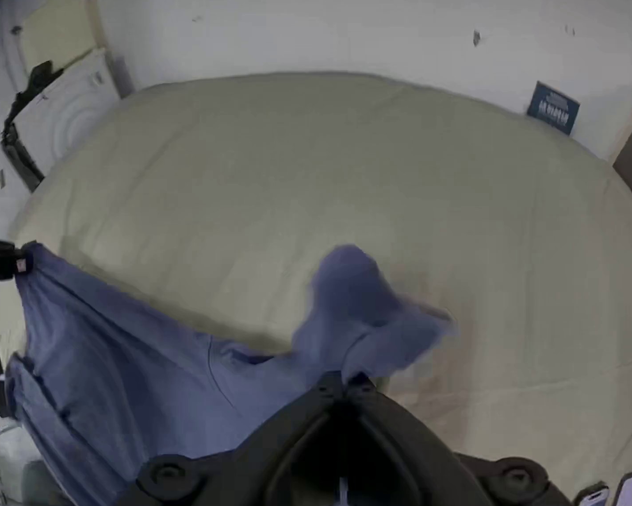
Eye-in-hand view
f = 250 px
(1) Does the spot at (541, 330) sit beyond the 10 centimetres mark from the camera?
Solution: yep
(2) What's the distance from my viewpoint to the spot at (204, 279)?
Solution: 26.6 centimetres
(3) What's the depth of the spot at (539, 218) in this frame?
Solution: 26.9 centimetres
